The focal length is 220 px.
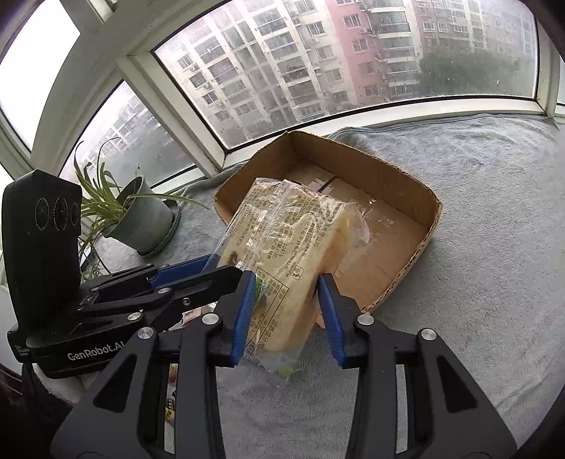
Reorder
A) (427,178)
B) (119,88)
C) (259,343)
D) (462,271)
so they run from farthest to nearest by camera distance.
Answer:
(119,88) → (427,178) → (462,271) → (259,343)

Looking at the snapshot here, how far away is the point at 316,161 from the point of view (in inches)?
13.05

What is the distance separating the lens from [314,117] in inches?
14.87

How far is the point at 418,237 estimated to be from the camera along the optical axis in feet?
0.700

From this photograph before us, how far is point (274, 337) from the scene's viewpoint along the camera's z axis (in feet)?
0.377

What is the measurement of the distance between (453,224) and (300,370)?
24.3 cm

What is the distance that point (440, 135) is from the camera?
27.8 cm

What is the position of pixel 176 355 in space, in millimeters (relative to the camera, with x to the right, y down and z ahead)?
(-40, 49, 62)

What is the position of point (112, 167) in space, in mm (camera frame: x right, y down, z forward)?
(-495, -162, 471)

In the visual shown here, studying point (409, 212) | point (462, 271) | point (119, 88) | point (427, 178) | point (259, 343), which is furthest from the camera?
point (119, 88)

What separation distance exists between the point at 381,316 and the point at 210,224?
310 mm

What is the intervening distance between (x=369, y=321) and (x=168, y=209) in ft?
1.506

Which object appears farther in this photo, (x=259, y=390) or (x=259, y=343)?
(x=259, y=390)

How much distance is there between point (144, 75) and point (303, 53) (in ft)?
0.887

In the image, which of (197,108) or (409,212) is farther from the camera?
(197,108)

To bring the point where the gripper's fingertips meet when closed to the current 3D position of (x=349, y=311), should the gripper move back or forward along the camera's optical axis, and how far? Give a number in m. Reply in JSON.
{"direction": "back", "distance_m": 0.045}

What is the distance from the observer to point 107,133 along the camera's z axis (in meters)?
0.377

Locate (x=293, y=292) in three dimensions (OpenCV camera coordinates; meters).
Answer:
(0.005, 0.038, 0.116)

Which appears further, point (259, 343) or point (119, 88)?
point (119, 88)

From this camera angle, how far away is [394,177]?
0.215 meters

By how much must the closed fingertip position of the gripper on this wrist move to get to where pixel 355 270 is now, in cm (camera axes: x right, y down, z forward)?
(7.8, 1.5, 9.8)

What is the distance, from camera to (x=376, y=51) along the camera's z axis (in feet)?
0.828

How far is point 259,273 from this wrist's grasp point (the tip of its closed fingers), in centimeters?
1.7

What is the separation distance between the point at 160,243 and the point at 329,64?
0.464 meters

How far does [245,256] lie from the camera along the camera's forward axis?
5.53 inches

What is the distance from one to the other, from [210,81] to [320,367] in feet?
1.499

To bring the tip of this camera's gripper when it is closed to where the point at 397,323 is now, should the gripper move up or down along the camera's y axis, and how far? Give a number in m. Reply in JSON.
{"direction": "down", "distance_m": 0.064}
